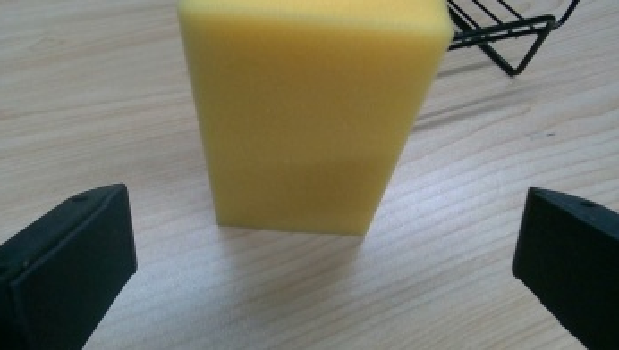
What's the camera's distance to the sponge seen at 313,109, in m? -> 0.119
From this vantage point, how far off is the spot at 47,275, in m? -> 0.060
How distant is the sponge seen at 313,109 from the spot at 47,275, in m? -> 0.082
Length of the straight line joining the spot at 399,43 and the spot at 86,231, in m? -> 0.084
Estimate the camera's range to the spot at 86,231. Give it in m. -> 0.071
